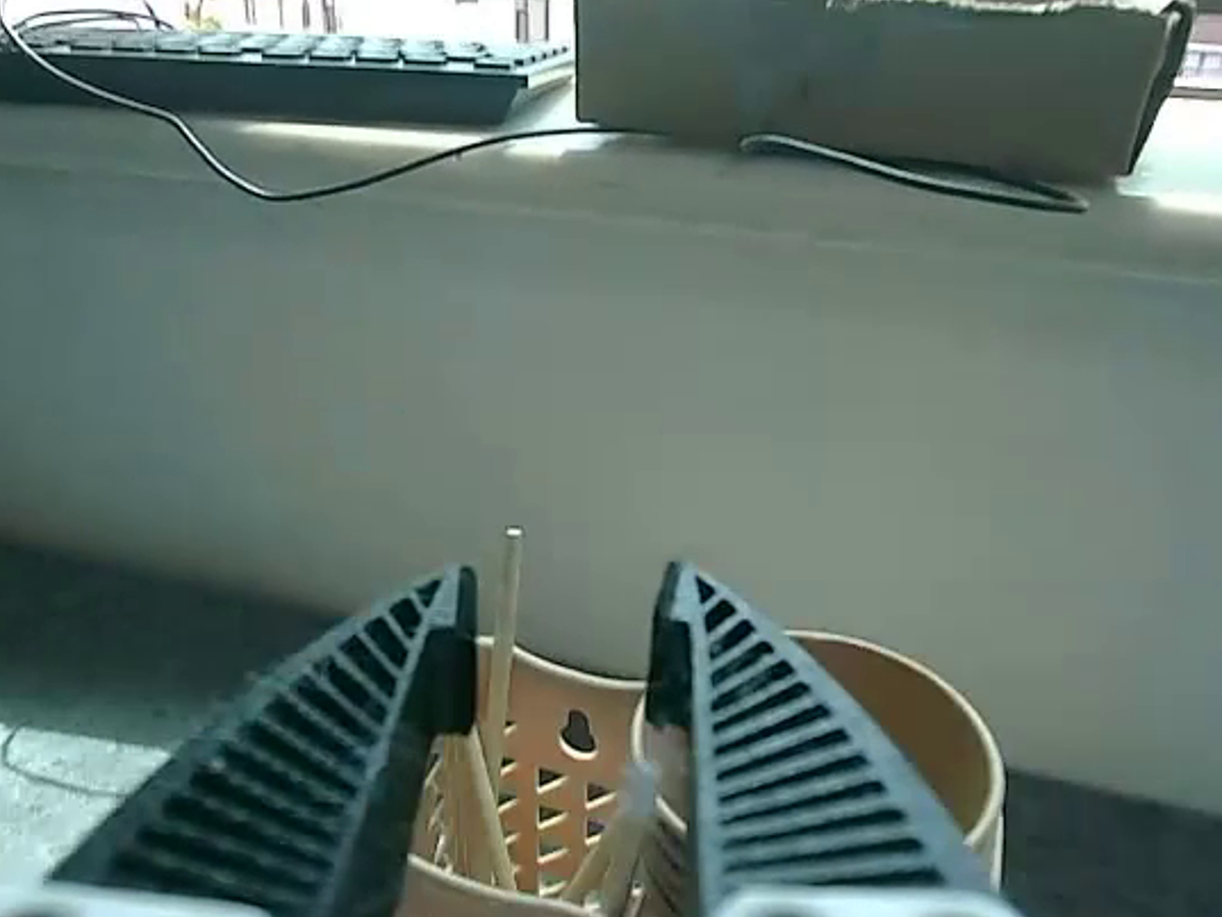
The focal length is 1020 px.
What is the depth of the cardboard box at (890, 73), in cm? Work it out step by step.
Actual span ≈ 17.5 cm
Edge pixels: (580, 68), (1171, 79)
Apparent span = √((1171 - 580)² + (79 - 68)²) = 591 px
Distance = focal length × actual span / apparent span = 1020 × 17.5 / 591 = 30.2 cm
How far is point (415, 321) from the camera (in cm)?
44.2
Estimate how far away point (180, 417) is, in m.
0.52
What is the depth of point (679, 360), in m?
0.41
